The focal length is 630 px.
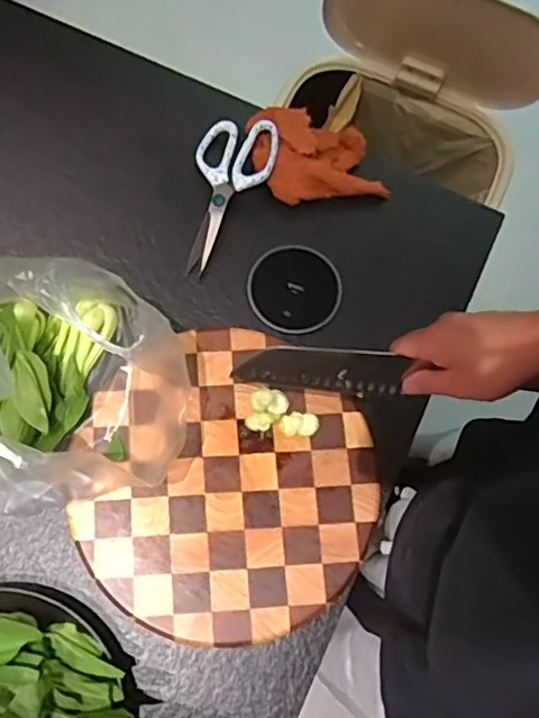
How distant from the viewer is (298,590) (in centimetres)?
62.8

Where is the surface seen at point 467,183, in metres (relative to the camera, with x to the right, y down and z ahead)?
(0.308, -0.277, 1.027)

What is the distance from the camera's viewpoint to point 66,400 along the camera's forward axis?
25.49 inches

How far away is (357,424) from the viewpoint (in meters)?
0.681

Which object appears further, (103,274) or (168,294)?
(168,294)

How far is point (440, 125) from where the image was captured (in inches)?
39.93

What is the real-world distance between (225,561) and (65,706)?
0.631ft

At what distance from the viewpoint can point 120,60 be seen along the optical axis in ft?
2.666

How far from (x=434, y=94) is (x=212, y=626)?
0.815 metres

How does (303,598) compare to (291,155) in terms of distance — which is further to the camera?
(291,155)

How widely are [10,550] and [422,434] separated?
1.955ft

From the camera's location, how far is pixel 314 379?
59.4 centimetres

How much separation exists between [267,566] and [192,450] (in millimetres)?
140

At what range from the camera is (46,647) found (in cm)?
56.5

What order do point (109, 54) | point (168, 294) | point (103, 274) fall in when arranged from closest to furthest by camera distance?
1. point (103, 274)
2. point (168, 294)
3. point (109, 54)

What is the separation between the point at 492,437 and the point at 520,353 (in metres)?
0.119

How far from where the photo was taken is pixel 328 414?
679 mm

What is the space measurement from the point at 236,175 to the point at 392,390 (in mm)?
323

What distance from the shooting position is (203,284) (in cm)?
73.0

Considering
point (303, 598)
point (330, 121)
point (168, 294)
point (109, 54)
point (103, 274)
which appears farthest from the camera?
point (330, 121)

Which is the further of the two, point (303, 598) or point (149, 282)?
point (149, 282)

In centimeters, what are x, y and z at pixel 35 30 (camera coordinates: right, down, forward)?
(-30.9, -42.8, 80.4)

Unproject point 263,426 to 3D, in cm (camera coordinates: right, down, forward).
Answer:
(-0.9, 7.1, 66.1)
